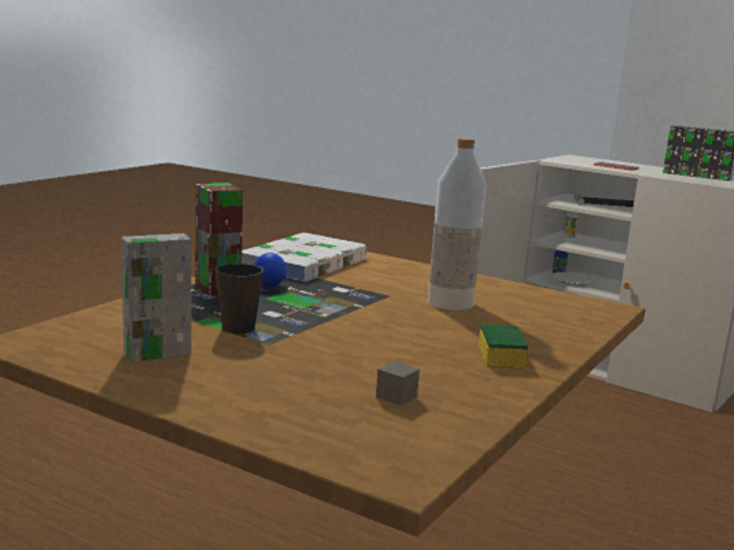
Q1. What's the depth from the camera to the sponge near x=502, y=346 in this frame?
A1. approx. 1.34 meters

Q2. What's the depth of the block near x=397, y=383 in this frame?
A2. approx. 1.18 meters

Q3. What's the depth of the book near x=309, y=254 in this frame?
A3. approx. 1.83 meters

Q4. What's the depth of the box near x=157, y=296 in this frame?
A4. approx. 1.26 meters

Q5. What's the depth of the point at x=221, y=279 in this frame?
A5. approx. 1.39 meters

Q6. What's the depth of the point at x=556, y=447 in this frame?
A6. approx. 2.69 meters

